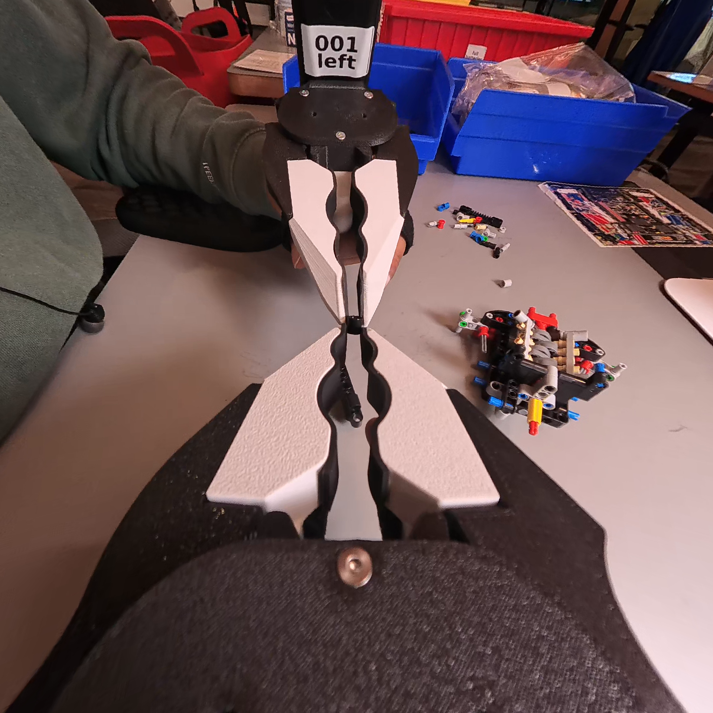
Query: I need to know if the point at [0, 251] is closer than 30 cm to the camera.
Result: yep
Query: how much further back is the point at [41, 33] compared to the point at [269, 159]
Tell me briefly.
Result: It's 5.6 cm deeper.
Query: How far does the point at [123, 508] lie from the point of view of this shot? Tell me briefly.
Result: 15.8 cm or so.
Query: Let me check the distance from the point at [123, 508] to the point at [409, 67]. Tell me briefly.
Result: 74.6 cm
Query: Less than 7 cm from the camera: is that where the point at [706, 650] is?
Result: nope
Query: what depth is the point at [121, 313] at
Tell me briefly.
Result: 23.9 cm.
